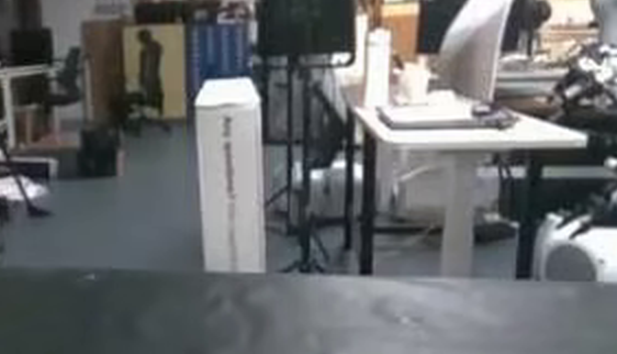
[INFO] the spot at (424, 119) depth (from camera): 1.61 meters.
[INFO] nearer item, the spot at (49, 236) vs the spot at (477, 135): The spot at (477, 135).
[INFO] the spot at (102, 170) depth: 5.36 meters.
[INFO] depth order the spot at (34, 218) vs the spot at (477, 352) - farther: The spot at (34, 218).
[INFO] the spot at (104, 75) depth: 6.63 meters.
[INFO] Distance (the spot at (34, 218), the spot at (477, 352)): 4.02 meters.
